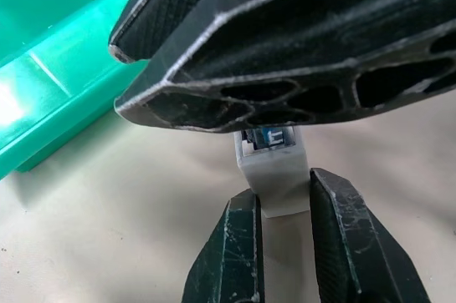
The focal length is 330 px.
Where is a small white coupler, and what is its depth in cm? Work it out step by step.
Pixel: (272, 172)
Edge pixels: (245, 177), (308, 164)
Size in the image = sqrt((308 - 245)**2 + (177 - 164)**2) = 64 px
True size ~ 1.7 cm
Depth = focal length * true size / size in the image = 330 * 1.7 / 64 = 8.8 cm
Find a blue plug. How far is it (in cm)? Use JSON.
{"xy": [268, 137], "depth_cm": 8.5}
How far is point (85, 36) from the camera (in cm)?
10.2
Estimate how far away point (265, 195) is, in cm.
9.5
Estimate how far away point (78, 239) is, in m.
0.115
